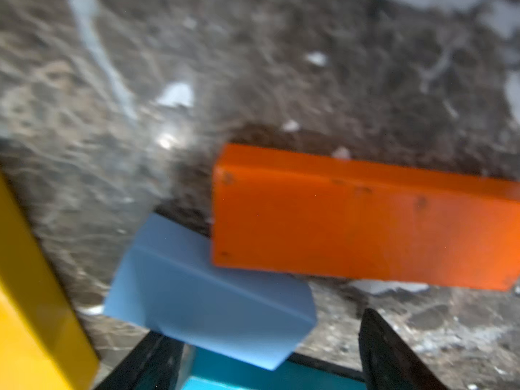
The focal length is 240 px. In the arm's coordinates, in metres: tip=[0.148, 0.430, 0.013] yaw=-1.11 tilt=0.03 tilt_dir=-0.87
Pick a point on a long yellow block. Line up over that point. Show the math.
Long yellow block: pixel (2, 319)
Spot straight below the gripper: (272, 316)
Error right in the image ≈ -0.078 m
Error up in the image ≈ 0.022 m
Image right, in the arm's axes = (cos(yaw), sin(yaw)) = (cos(-1.11), sin(-1.11)) = (0.445, -0.896)
Image up, in the arm's axes = (-sin(yaw), cos(yaw)) = (0.896, 0.445)
Move = error right * image right + error up * image up = -0.078 * (0.445, -0.896) + 0.022 * (0.896, 0.445) = (-0.015, 0.080) m
Goal = tip + move = (0.148, 0.430) + (-0.015, 0.080) = (0.133, 0.510) m
Distance to move = sqrt((-0.015)^2 + 0.080^2) = 0.081 m
Lined up before the move (within 0.02 m)? 0.081 >= 0.02, so no
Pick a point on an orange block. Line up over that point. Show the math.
Orange block: pixel (320, 215)
Spot straight below the gripper: (272, 316)
Error right in the image ≈ 0.010 m
Error up in the image ≈ 0.054 m
Image right, in the arm's axes = (cos(yaw), sin(yaw)) = (cos(-1.11), sin(-1.11)) = (0.445, -0.896)
Image up, in the arm's axes = (-sin(yaw), cos(yaw)) = (0.896, 0.445)
Move = error right * image right + error up * image up = 0.010 * (0.445, -0.896) + 0.054 * (0.896, 0.445) = (0.053, 0.015) m
Goal = tip + move = (0.148, 0.430) + (0.053, 0.015) = (0.201, 0.445) m
Distance to move = sqrt(0.053^2 + 0.015^2) = 0.055 m
Lined up before the move (within 0.02 m)? 0.055 >= 0.02, so no
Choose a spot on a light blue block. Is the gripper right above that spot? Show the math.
Light blue block: pixel (241, 313)
Spot straight below the gripper: (272, 316)
Error right in the image ≈ -0.010 m
Error up in the image ≈ 0.023 m
Image right, in the arm's axes = (cos(yaw), sin(yaw)) = (cos(-1.11), sin(-1.11)) = (0.445, -0.896)
Image up, in the arm's axes = (-sin(yaw), cos(yaw)) = (0.896, 0.445)
Move = error right * image right + error up * image up = -0.010 * (0.445, -0.896) + 0.023 * (0.896, 0.445) = (0.016, 0.019) m
Goal = tip + move = (0.148, 0.430) + (0.016, 0.019) = (0.164, 0.449) m
Distance to move = sqrt(0.016^2 + 0.019^2) = 0.025 m
Lined up (within 0.02 m)? 0.025 >= 0.02, so no
